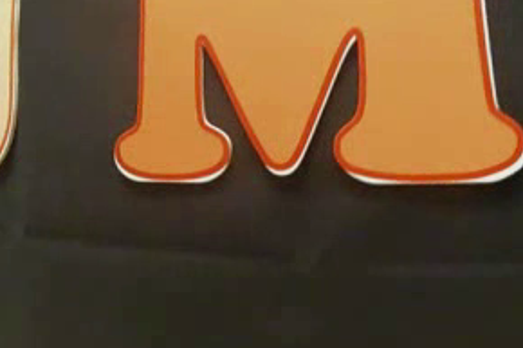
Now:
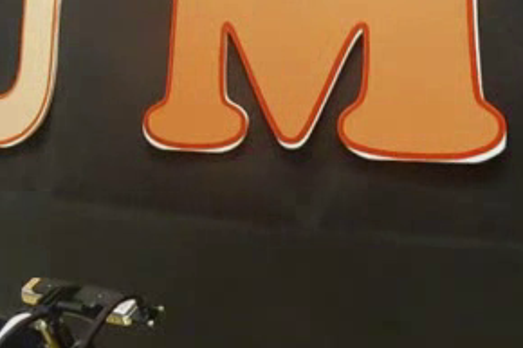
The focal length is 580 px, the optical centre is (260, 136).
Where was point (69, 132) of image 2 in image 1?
[36, 164]
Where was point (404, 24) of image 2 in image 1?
[403, 26]
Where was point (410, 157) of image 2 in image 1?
[418, 179]
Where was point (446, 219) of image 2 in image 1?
[463, 245]
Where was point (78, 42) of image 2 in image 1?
[39, 64]
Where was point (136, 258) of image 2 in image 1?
[122, 302]
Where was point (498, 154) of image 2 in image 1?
[517, 170]
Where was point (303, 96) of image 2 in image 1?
[293, 114]
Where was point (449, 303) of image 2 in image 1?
[471, 336]
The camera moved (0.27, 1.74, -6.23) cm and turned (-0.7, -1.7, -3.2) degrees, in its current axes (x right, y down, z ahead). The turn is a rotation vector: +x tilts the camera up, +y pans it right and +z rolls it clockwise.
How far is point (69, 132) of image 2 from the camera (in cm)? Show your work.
Same point in image 1: (36, 164)
Lens distortion: too large to triangulate
Depth by eye ≈ 65.3 cm
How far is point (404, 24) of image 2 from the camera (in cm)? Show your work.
Same point in image 1: (403, 26)
Lens distortion: too large to triangulate
Depth by eye ≈ 49.4 cm
